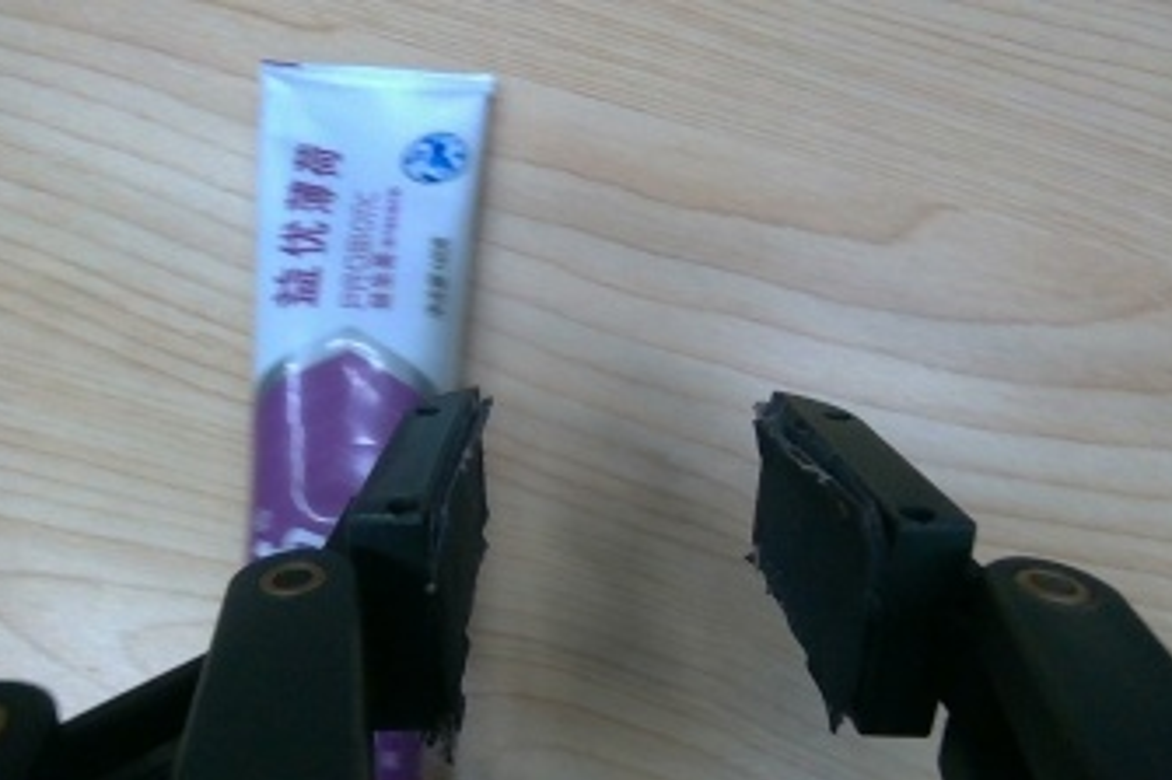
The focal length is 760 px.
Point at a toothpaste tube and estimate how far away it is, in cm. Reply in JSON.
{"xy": [372, 131], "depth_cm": 15.0}
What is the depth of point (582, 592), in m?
0.14
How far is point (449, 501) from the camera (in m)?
0.08
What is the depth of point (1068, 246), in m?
0.15
